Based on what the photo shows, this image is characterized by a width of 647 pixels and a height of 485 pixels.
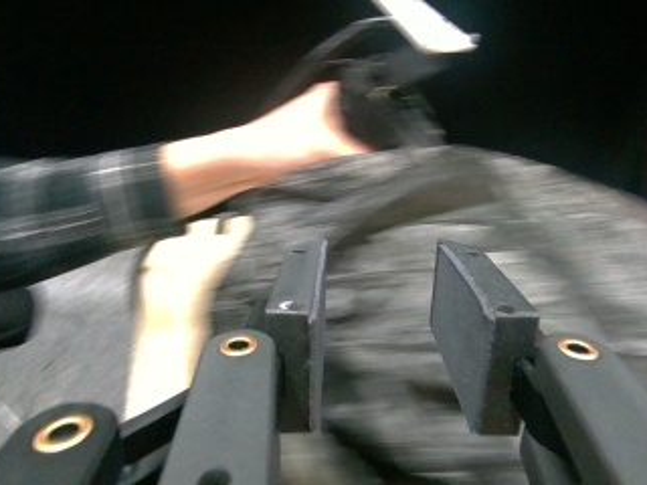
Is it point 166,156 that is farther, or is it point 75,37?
point 75,37

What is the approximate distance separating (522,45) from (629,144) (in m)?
0.54

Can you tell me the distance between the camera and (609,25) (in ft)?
4.03

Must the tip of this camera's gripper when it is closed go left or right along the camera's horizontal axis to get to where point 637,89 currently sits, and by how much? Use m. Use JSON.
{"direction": "right", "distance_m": 0.981}

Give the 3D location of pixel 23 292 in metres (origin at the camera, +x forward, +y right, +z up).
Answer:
(0.430, -0.290, -0.048)

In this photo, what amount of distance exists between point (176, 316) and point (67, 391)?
0.91 metres

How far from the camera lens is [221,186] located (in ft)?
1.11

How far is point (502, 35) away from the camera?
1.17 meters

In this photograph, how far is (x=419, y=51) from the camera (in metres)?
0.29

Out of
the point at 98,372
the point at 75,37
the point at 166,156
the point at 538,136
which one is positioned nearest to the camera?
the point at 166,156

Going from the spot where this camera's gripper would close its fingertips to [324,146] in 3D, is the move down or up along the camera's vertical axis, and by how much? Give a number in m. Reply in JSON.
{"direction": "up", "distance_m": 0.078}

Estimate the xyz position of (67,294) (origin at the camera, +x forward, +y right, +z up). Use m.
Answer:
(1.370, -0.788, -0.159)

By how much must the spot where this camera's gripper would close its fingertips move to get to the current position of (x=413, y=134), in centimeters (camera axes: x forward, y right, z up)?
(19.3, 5.1, 8.4)

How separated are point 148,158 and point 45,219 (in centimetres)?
9.0

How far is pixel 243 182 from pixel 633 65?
1508mm

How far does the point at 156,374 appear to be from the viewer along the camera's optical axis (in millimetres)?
367

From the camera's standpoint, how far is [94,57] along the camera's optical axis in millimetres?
1002

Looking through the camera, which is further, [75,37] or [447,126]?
[447,126]

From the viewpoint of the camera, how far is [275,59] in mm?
1091

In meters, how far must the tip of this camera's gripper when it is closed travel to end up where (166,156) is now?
0.27

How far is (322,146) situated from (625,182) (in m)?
1.52

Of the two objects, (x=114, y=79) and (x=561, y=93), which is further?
(x=561, y=93)

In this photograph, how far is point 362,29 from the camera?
0.31 meters

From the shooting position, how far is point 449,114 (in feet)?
4.21

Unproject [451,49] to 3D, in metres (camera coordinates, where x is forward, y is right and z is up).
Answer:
(0.298, 0.088, 0.133)

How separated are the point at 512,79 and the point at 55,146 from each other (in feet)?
4.09

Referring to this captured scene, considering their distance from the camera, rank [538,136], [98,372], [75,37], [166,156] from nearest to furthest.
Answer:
[166,156], [75,37], [98,372], [538,136]
